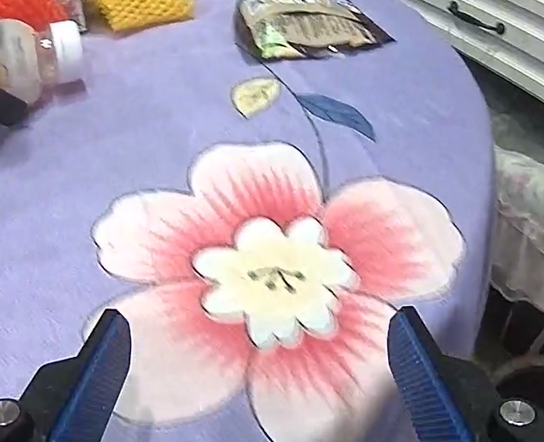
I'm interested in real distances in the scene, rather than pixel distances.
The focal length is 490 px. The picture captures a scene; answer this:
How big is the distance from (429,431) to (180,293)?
0.384ft

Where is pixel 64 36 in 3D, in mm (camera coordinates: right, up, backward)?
(-127, 111, -264)

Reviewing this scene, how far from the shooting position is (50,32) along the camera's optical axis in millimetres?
261

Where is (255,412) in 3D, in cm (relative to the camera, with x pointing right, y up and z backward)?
(-0.5, -6.3, -15.1)

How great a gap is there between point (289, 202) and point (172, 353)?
92mm

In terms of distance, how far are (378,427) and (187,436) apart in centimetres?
6.9

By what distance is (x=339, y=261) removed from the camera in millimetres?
200

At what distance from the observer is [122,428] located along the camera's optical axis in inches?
5.60

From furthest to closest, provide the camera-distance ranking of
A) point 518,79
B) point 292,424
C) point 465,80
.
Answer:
point 518,79, point 465,80, point 292,424

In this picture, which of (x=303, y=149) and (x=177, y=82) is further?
(x=177, y=82)

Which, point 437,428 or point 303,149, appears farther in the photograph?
point 303,149

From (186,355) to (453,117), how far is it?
221mm

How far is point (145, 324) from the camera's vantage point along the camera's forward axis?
0.172 metres

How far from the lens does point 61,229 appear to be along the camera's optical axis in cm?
20.4

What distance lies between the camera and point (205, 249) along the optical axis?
7.92 inches

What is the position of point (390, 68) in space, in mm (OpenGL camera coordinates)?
(86, 109, -333)

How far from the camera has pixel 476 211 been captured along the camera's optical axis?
0.744ft

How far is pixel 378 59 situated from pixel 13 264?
0.283 m

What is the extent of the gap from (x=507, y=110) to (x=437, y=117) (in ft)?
2.030

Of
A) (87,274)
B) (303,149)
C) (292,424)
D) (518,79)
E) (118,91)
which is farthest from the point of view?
(518,79)

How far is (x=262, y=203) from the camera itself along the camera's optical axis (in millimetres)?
224

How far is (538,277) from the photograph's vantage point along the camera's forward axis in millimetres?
679

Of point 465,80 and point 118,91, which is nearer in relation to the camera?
point 118,91
